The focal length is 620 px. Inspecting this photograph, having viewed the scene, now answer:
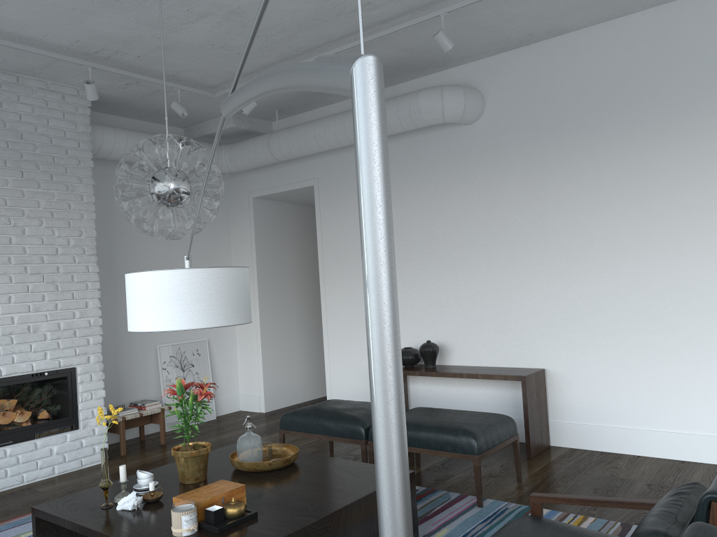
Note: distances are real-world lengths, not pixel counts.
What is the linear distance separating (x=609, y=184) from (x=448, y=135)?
148cm

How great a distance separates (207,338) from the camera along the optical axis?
22.8 feet

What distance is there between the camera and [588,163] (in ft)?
15.5

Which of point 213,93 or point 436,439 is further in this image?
point 213,93

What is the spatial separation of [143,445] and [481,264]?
353 centimetres

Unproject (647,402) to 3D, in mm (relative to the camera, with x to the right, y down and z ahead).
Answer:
(2097, 973, 4508)

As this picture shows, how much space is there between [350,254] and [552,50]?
2.60 metres

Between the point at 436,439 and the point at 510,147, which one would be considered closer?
the point at 436,439

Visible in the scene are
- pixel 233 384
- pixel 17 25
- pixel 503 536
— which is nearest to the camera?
pixel 503 536

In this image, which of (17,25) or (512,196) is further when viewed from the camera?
(512,196)

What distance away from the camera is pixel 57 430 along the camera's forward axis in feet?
16.6

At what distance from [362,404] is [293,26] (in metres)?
2.79

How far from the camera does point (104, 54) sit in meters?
4.66

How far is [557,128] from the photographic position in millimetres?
4877

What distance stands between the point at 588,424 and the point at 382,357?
482 cm

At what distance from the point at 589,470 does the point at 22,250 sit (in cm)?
453

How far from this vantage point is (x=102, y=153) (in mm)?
5649

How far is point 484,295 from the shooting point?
529 cm

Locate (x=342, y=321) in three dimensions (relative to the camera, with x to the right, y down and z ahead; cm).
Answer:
(-16, 53, 626)

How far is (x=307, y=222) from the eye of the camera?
7757mm

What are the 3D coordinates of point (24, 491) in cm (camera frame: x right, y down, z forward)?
(-248, 166, 461)

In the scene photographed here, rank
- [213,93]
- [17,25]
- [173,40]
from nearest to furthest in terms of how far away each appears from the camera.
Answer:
[17,25] < [173,40] < [213,93]

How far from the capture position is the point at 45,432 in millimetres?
5003
